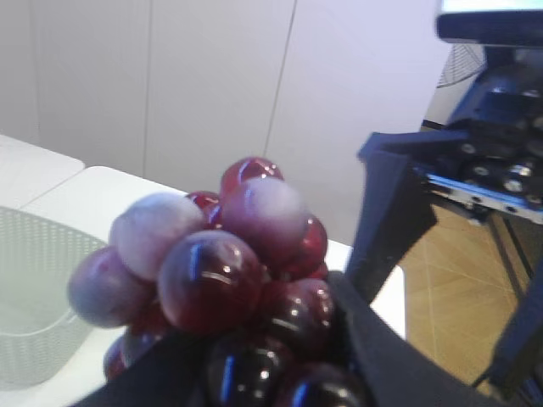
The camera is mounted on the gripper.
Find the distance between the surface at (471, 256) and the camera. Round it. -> Depth: 237 centimeters.
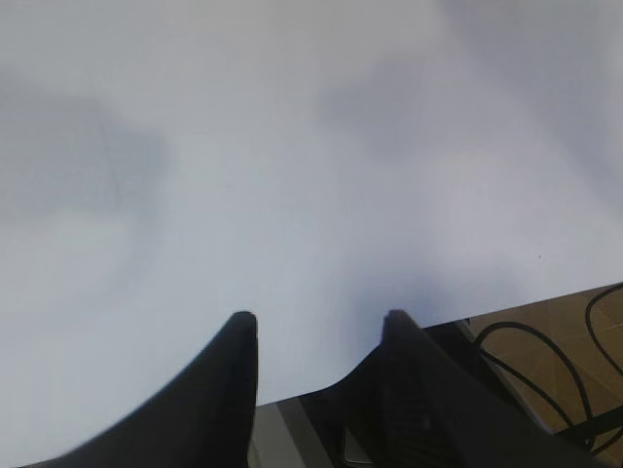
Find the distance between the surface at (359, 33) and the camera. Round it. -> Depth: 28 centimeters.
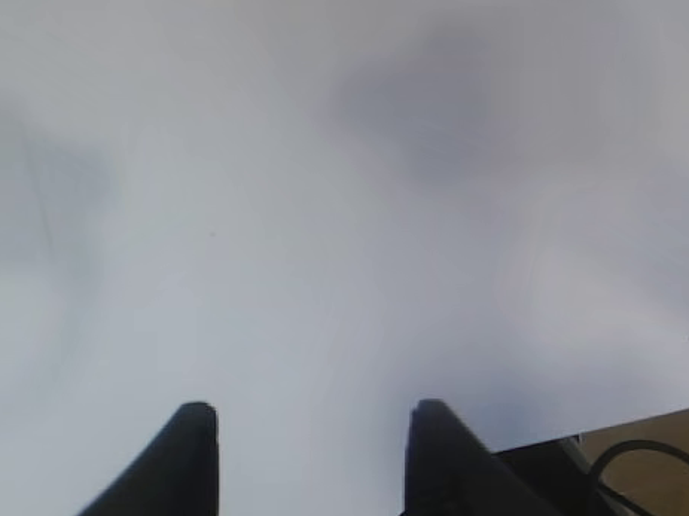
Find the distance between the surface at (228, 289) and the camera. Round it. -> Depth: 27 centimeters.
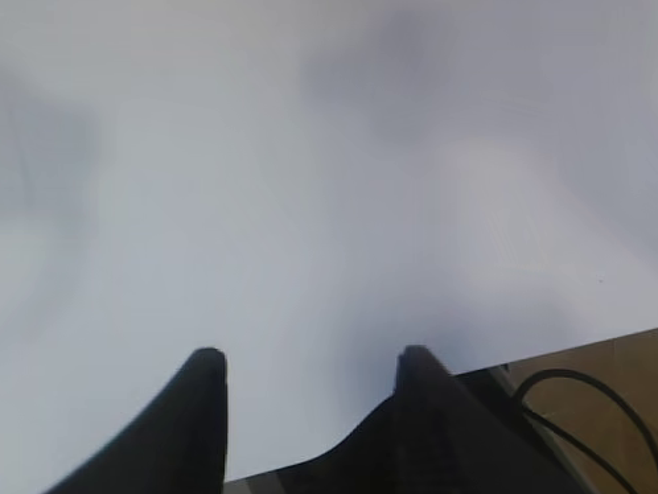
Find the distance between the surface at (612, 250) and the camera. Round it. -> Depth: 33 centimeters.
